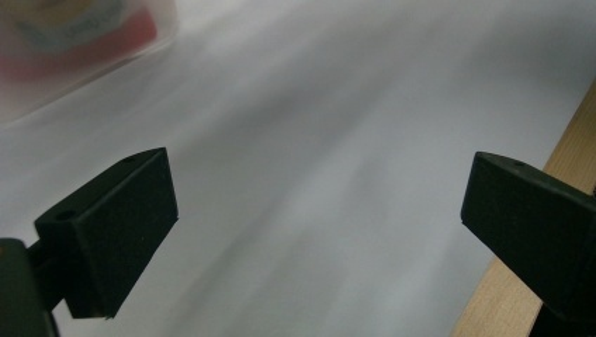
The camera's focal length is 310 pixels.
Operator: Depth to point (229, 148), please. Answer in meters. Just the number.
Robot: 0.161
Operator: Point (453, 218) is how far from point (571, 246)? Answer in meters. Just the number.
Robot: 0.089
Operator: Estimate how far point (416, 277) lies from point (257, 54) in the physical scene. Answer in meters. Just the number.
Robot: 0.159
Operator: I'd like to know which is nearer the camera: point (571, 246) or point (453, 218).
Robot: point (571, 246)
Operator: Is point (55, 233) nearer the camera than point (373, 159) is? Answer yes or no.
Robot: yes
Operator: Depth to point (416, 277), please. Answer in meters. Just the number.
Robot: 0.133
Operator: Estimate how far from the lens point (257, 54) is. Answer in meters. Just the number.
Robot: 0.199
